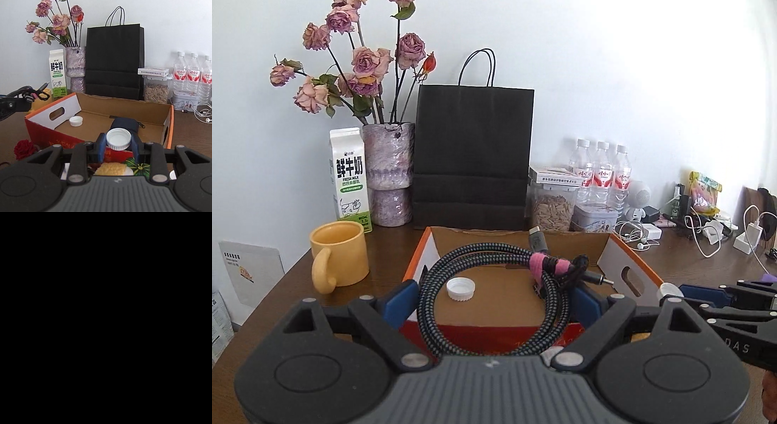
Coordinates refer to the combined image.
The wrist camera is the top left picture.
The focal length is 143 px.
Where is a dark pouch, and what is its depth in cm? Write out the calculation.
Position in the image: (125, 123)
Edges: (112, 122), (138, 128)
Span in pixels = √((138 - 112)² + (128 - 122)²) = 27 px
True span ≈ 7.0 cm
Depth = focal length × true span / span in pixels = 143 × 7.0 / 27 = 37.1 cm
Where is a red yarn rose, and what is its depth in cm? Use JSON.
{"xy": [23, 149], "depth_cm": 24.4}
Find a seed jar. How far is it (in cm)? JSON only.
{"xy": [156, 89], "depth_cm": 54.5}
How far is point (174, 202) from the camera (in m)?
0.040
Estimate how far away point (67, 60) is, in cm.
63.5
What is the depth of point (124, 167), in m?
0.195
